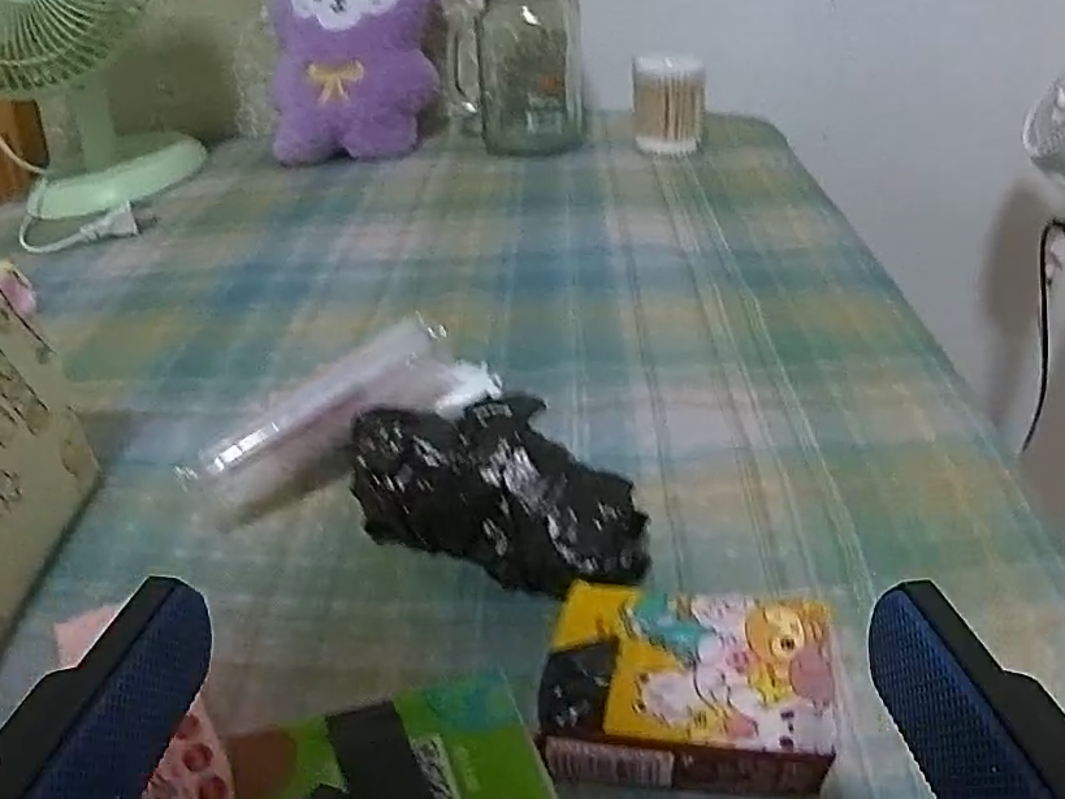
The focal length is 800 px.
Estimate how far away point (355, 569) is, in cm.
25.2
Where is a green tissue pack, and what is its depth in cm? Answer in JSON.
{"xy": [441, 778], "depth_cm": 16.0}
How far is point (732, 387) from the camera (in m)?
0.331
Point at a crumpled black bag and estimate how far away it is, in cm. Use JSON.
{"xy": [506, 492], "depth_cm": 23.9}
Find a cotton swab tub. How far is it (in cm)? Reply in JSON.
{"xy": [669, 108], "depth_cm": 57.9}
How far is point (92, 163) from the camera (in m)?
0.610
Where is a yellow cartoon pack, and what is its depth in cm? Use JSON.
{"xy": [701, 687], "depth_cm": 18.1}
